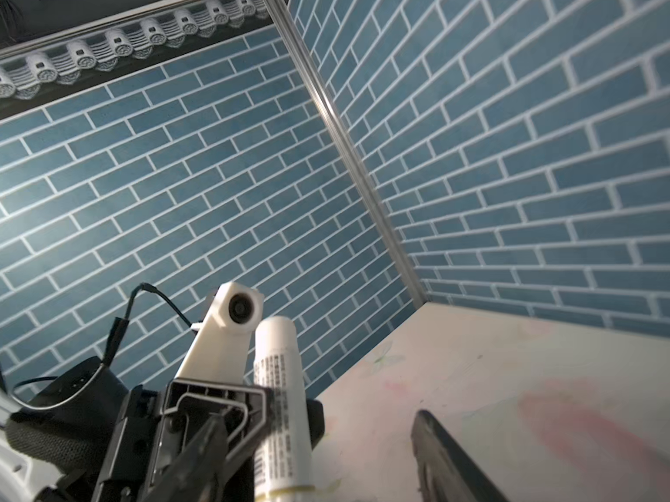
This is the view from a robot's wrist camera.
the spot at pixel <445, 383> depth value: 21.6 in
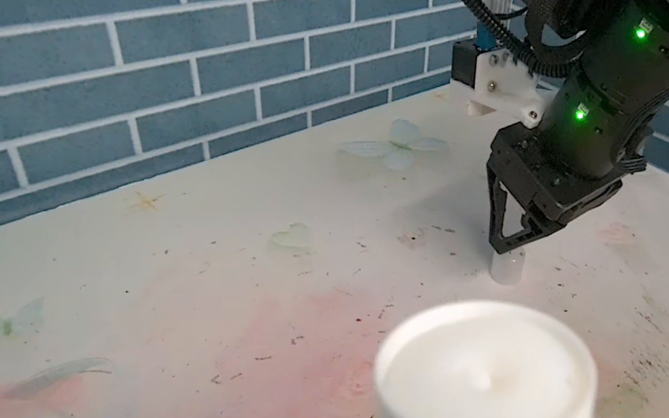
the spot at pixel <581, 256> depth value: 18.4 in
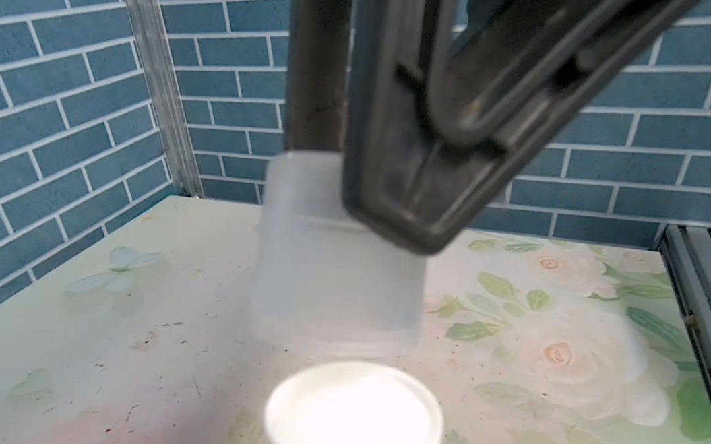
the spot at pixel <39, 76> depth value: 22.7 in
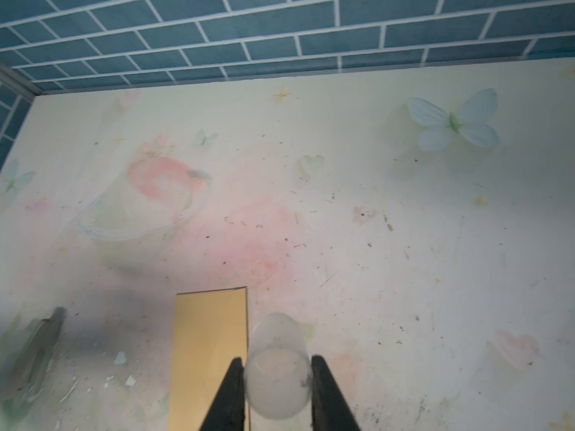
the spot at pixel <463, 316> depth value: 11.1 in
